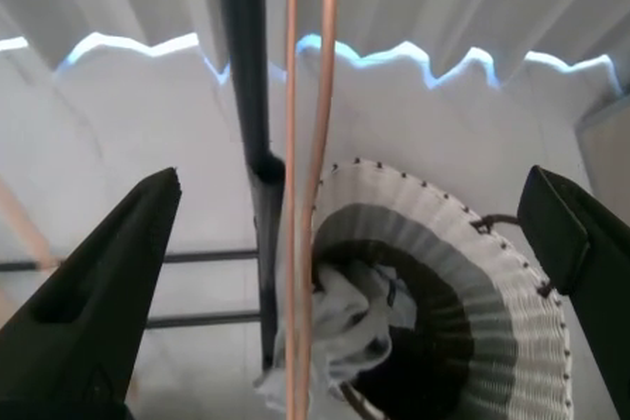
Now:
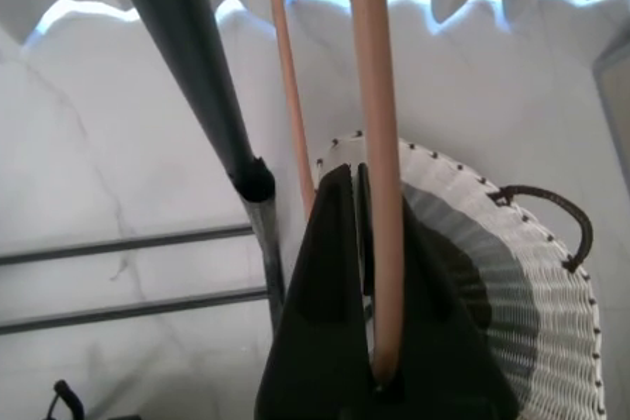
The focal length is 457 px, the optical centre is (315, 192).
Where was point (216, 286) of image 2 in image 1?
[211, 307]
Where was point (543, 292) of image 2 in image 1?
[521, 320]
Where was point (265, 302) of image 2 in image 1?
[257, 324]
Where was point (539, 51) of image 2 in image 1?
[525, 109]
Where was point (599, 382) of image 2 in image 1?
[569, 402]
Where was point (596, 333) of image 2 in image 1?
[567, 355]
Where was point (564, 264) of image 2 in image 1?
[538, 290]
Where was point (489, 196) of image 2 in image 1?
[472, 224]
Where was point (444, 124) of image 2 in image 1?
[436, 169]
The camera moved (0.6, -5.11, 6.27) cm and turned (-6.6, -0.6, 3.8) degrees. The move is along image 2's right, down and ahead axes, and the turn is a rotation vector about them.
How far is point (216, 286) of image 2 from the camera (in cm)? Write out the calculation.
In image 1: (211, 307)
Lens distortion: small
Without the rotation = (211, 307) rotated by (6.6, 0.6, -3.8) degrees = (224, 258)
Shift in y = 258 − 286 = -28 px
Pixels from centre = 258 − 192 = 66 px
Depth = (focal length × move down − pixels from centre × move ahead) / shift = (457 × (-5.11) − 66 × 6.27) / (-28) = (-2335.27 − 413.82) / (-28) = -2749.09 / (-28) = 98.2 cm
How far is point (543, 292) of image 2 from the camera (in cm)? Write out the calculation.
In image 1: (521, 320)
Lens distortion: small
Without the rotation = (521, 320) rotated by (6.6, 0.6, -3.8) degrees = (528, 252)
Shift in y = 252 − 292 = -40 px
Pixels from centre = 252 − 192 = 60 px
Depth = (focal length × move down − pixels from centre × move ahead) / shift = (457 × (-5.11) − 60 × 6.27) / (-40) = (-2335.27 − 376.2) / (-40) = -2711.47 / (-40) = 67.8 cm
